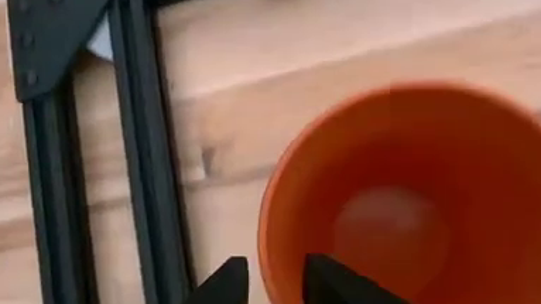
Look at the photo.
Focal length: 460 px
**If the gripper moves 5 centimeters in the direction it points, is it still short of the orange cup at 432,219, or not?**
Yes

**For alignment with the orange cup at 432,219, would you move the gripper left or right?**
Right

